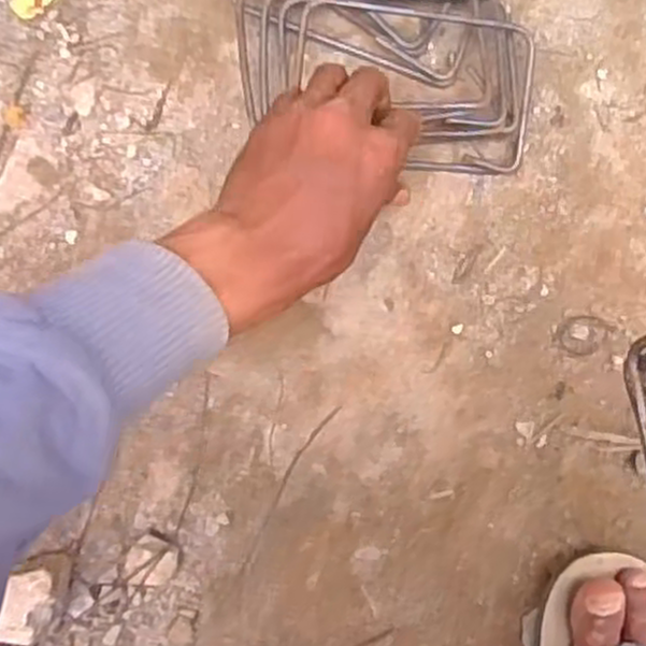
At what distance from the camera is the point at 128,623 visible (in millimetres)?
538

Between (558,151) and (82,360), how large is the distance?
341 millimetres

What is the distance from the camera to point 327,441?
518 millimetres

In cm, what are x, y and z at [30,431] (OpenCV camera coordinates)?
(-9.8, 3.7, 31.5)

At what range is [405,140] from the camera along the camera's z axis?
0.426m

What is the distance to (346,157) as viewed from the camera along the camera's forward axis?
16.05 inches

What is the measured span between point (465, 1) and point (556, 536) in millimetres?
344

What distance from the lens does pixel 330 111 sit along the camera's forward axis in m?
0.416

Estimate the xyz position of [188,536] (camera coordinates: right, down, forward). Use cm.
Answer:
(-7.6, 12.8, 53.0)

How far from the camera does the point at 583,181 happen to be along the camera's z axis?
0.533 metres

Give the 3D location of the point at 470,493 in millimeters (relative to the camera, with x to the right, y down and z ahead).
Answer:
(93, 107, 520)

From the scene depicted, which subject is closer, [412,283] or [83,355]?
[83,355]

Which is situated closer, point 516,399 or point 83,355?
point 83,355

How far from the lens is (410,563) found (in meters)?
0.526

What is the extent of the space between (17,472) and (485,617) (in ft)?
1.057

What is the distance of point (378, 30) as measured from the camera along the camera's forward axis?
527 mm

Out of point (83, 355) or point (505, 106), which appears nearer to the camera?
point (83, 355)

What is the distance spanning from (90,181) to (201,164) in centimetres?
6.9

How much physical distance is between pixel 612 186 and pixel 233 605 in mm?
354

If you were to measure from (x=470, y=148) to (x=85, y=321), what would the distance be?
29.2cm

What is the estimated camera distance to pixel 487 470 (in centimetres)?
52.1
